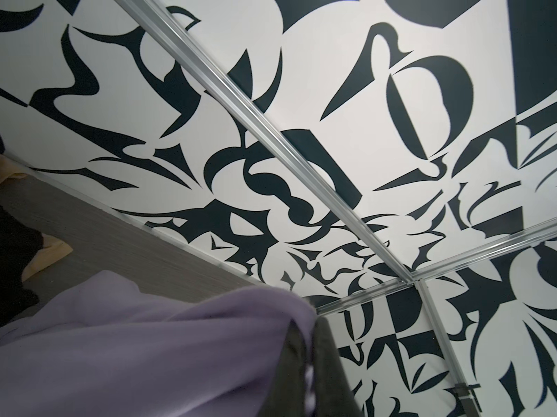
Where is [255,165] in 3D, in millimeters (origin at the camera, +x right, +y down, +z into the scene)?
(-46, -90, 516)

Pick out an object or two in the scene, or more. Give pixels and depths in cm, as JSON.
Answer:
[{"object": "tan cloth", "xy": [48, 254], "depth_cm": 44.6}]

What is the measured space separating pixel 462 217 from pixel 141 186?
838 mm

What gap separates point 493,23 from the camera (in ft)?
1.026

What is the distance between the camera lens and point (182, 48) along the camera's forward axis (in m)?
0.351

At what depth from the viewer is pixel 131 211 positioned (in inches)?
23.80

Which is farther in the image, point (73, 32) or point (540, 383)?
point (540, 383)

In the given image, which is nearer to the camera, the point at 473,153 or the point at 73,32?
the point at 73,32

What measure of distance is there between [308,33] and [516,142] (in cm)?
50.2

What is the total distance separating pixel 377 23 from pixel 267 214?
44.3 centimetres

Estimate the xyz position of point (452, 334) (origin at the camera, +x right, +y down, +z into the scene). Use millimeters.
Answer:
(558, 379, 697)

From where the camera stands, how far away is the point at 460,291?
0.733 meters

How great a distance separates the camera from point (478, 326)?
2.165 ft

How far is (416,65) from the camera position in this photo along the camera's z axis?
361mm

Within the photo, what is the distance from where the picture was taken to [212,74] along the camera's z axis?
37.3cm

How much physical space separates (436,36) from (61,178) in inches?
29.54

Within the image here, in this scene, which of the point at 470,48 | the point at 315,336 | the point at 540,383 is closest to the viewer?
the point at 315,336

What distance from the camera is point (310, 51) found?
0.357 meters
